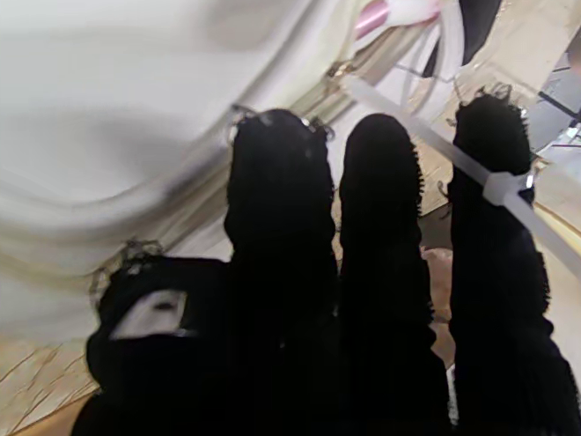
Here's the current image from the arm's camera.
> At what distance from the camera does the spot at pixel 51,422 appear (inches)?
18.1
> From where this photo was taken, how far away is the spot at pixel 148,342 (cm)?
7.8
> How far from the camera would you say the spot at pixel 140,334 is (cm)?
7.9
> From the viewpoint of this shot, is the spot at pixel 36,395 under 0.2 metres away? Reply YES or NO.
NO
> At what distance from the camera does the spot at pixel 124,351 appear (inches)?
3.1
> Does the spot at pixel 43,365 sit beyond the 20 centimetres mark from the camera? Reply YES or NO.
YES
